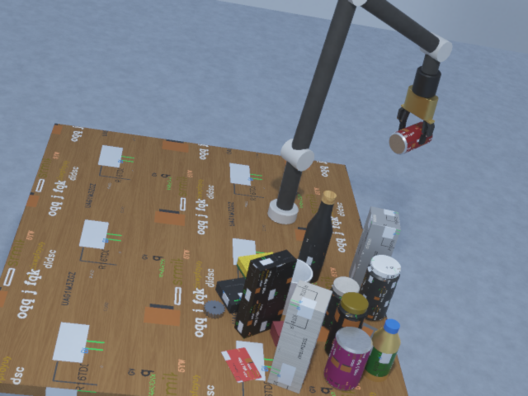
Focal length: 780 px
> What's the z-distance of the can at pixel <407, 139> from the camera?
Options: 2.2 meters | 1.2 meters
2.2 meters
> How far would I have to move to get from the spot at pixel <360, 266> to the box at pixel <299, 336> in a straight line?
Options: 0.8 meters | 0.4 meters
0.4 meters
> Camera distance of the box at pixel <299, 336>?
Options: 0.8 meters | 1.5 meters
1.5 meters
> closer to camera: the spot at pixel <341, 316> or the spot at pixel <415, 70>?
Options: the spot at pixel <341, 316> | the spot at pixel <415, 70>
the spot at pixel <341, 316>
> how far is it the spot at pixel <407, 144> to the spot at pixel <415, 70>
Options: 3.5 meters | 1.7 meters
3.5 meters
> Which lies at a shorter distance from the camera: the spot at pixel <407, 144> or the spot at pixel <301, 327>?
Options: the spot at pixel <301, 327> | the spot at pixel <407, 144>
the spot at pixel <301, 327>
